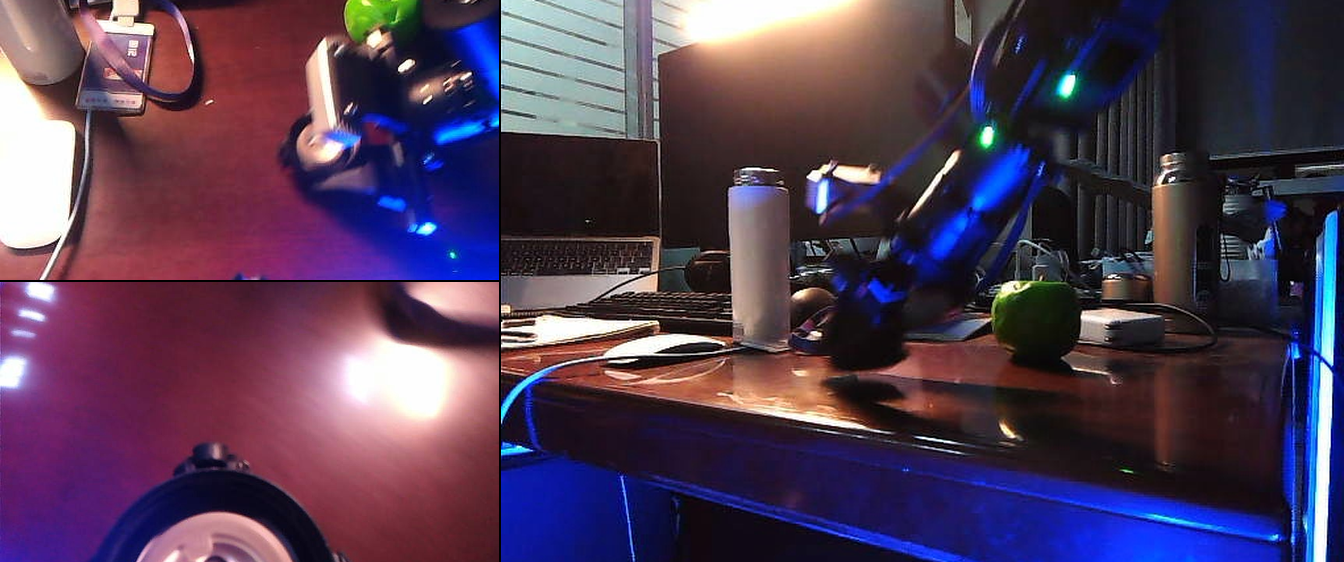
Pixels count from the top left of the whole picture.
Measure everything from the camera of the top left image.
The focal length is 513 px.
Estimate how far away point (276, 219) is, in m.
0.45
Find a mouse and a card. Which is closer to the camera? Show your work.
Mouse: at (35, 185), depth ~ 43.6 cm
Card: at (118, 71), depth ~ 50.6 cm
Compare the depths: 43.6 < 50.6
Closer: mouse
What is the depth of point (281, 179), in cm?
47.1
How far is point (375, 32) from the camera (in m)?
0.44
